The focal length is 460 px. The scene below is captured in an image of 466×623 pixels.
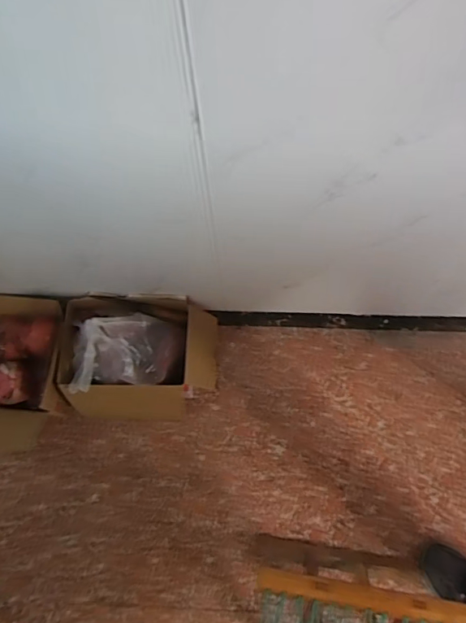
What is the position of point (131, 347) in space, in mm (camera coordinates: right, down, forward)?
(-189, 67, 846)

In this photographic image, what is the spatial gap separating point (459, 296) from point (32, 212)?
31.02 inches

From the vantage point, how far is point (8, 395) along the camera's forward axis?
91.2 centimetres

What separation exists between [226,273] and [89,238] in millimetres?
249

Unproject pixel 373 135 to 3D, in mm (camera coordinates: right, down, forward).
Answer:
(146, -183, 474)

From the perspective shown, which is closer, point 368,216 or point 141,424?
point 368,216

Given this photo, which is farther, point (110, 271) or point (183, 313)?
point (183, 313)

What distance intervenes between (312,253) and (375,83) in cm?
35.8

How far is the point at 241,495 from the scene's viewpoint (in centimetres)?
98.1

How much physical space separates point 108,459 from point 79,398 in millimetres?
165

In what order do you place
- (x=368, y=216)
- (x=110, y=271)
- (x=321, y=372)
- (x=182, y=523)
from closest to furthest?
(x=368, y=216) < (x=110, y=271) < (x=182, y=523) < (x=321, y=372)

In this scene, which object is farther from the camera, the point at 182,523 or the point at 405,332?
the point at 405,332

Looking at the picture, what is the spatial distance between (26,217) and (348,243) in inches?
18.82

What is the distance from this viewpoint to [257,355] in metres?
1.080

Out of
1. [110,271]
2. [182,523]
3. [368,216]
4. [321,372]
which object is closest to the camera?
[368,216]

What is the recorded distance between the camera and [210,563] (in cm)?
93.7

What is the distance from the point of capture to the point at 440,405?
40.64 inches

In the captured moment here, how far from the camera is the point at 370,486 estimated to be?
97.9 centimetres

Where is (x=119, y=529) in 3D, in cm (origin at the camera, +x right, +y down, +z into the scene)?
(-23.9, 45.8, 96.0)

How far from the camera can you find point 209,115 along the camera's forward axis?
45.0 centimetres

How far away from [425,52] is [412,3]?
0.050 m

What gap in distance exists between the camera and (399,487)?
97.6 cm

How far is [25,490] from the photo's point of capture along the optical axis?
98.1 centimetres
